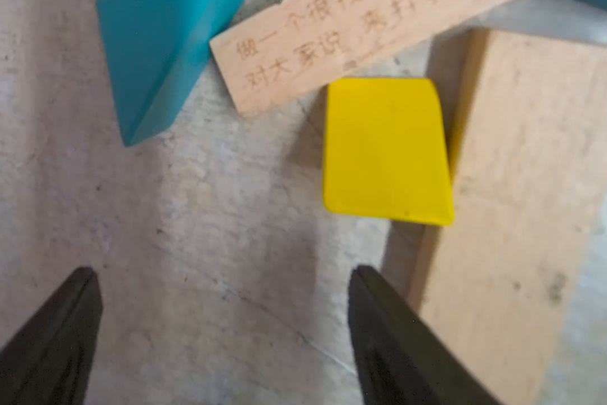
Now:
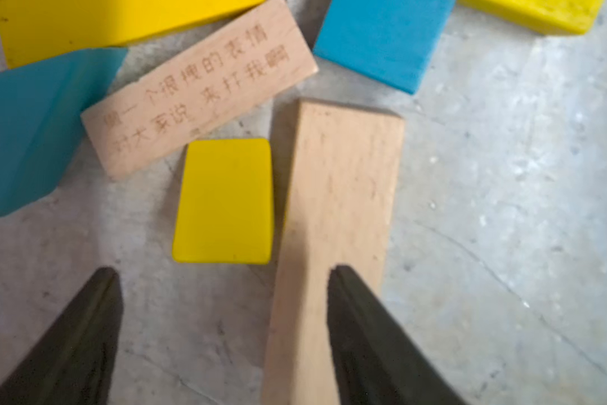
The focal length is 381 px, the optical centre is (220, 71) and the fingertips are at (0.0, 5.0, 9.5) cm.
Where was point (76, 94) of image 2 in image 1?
[208, 17]
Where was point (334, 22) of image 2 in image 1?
out of view
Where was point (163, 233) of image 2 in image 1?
[292, 180]
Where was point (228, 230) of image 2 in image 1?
[386, 182]
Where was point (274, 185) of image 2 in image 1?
[446, 132]
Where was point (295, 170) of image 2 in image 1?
[474, 114]
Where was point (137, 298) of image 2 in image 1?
[258, 247]
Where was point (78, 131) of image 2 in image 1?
[205, 60]
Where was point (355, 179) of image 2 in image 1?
[561, 130]
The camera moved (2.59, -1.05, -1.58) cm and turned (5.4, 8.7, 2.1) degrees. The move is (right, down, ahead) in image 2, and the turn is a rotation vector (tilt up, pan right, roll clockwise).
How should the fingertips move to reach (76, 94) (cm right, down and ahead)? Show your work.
In image 1: (208, 17)
Lens distortion: small
Without the rotation = (208, 17) rotated by (-5.4, -8.7, -2.1) degrees = (148, 54)
Shift in x = 148 − 76 = 72 px
Pixels from centre = 148 − 220 = -72 px
Depth = (focal length × move right − pixels from centre × move ahead) ÷ shift = (381 × 2.59 − (-72) × (-1.58)) ÷ 72 = (986.79 − 113.76) ÷ 72 = 873.03 ÷ 72 = 12.1 cm
Right of the camera = (x − centre x) × depth ÷ focal length = (76 − 220) × 12.1 ÷ 381 = -4.6 cm
Down from the camera = (y − centre y) × depth ÷ focal length = (94 − 71) × 12.1 ÷ 381 = 0.7 cm
From the fingertips = (right, down, depth) − fingertips = (-4.6, 0.7, 12.1) − (0.0, 5.0, 9.5) = (-4.6, -4.3, 2.6) cm
Would the fingertips close on that exact spot? no
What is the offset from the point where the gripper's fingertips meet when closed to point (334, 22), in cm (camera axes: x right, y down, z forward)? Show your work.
In image 1: out of view, so can't triangulate
Depth by eye ≈ 10.7 cm
Right of the camera = (x − centre x) × depth ÷ focal length = (334 − 220) × 10.7 ÷ 381 = 3.2 cm
Down from the camera = (y − centre y) × depth ÷ focal length = (22 − 71) × 10.7 ÷ 381 = -1.4 cm
From the fingertips = (right, down, depth) − fingertips = (3.2, -1.4, 10.7) − (0.0, 5.0, 9.5) = (3.2, -6.4, 1.2) cm
Would the fingertips close on that exact spot? no
